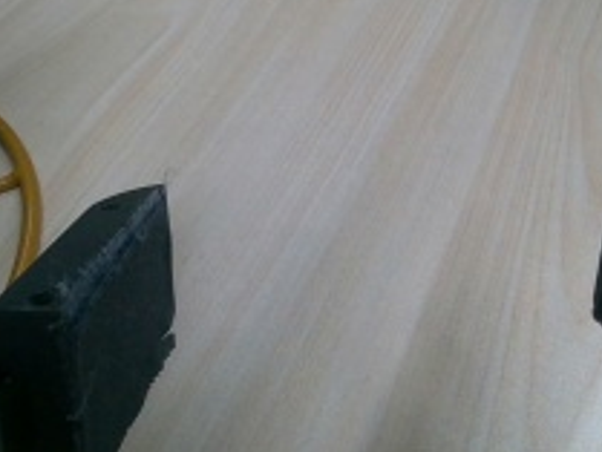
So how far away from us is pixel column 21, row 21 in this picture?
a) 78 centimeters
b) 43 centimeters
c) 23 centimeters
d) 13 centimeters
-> c
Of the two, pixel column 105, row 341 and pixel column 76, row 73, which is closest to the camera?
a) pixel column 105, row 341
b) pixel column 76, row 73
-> a
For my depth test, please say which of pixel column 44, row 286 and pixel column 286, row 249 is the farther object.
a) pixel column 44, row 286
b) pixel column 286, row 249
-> b
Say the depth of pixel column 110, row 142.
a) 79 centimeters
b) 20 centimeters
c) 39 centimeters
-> b
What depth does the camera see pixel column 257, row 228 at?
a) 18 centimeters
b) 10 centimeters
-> a
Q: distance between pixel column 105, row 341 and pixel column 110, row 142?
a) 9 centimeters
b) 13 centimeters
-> b
